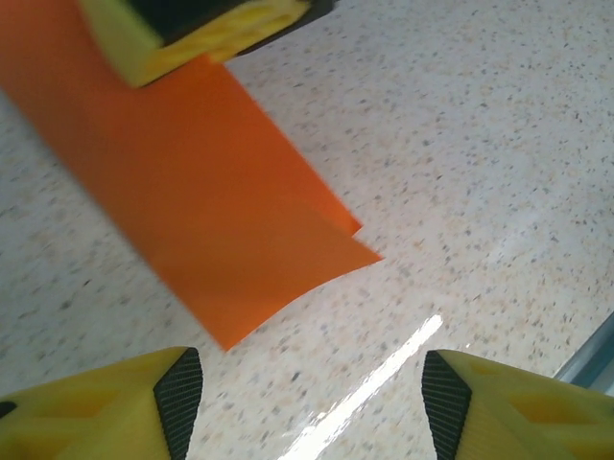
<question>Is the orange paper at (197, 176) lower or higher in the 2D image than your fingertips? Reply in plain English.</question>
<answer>In the 2D image, the orange paper at (197, 176) appears higher than the fingertips.</answer>
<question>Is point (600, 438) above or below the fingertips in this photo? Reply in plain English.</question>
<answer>Point (600, 438) appears below the fingertips in the photo.</answer>
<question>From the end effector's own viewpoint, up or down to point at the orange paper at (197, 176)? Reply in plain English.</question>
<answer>Nudge it up.</answer>
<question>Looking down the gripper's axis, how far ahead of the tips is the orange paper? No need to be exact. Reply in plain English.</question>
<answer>11 cm more.</answer>
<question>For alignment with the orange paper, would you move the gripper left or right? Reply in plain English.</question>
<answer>That's left.</answer>
